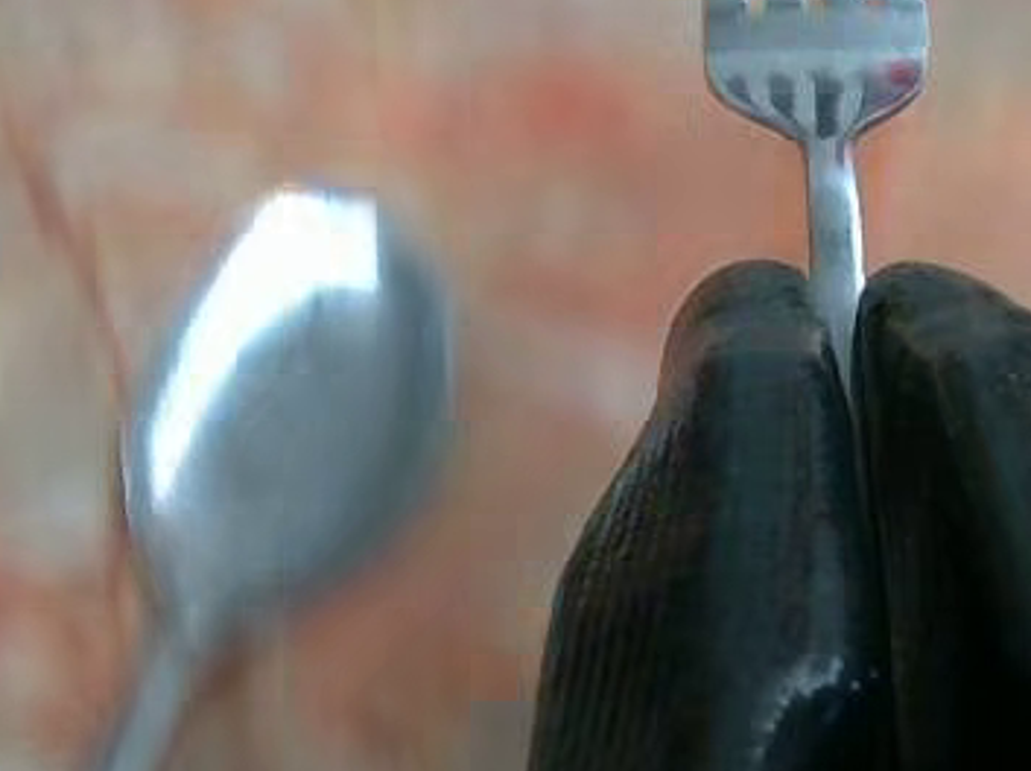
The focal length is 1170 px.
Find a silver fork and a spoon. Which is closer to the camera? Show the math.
Silver fork: pixel (828, 68), depth ≈ 11.9 cm
Spoon: pixel (290, 424), depth ≈ 15.3 cm
Comparison: 11.9 < 15.3
Closer: silver fork
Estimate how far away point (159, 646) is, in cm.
13.5
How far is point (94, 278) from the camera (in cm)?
18.1
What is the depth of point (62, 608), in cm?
14.0
